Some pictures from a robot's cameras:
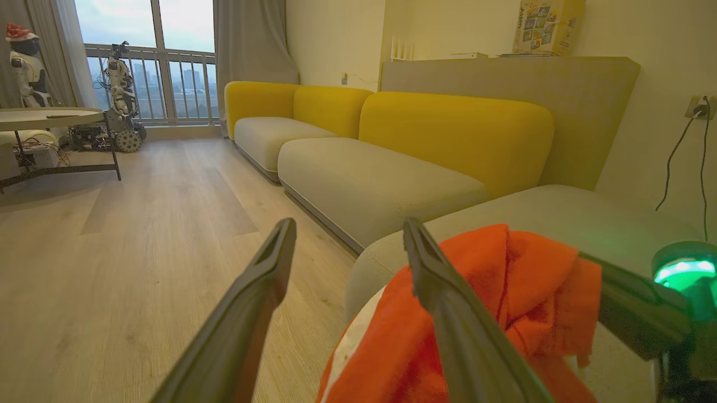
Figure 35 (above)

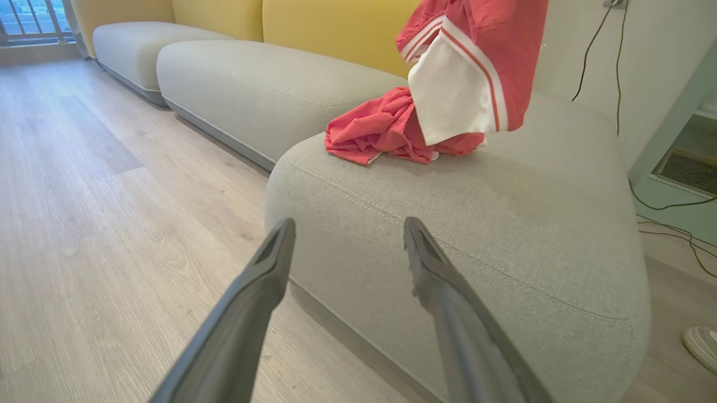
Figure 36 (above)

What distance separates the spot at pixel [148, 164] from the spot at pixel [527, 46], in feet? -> 4.0 feet
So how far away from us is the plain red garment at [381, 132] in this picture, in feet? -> 1.3 feet
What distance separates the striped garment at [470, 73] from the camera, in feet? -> 1.0 feet
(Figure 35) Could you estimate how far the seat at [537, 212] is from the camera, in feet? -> 2.7 feet
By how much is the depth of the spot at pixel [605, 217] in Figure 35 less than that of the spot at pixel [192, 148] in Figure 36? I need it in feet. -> 1.1 feet
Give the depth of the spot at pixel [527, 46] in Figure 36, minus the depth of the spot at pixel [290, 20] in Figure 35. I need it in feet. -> -10.0 feet
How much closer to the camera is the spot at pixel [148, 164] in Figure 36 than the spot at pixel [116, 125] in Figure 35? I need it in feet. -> 4.6 feet
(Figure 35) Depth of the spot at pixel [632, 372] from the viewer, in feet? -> 1.1 feet
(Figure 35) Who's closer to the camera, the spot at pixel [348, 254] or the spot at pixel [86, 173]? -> The spot at pixel [348, 254]
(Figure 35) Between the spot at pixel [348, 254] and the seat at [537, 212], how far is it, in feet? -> 2.4 feet
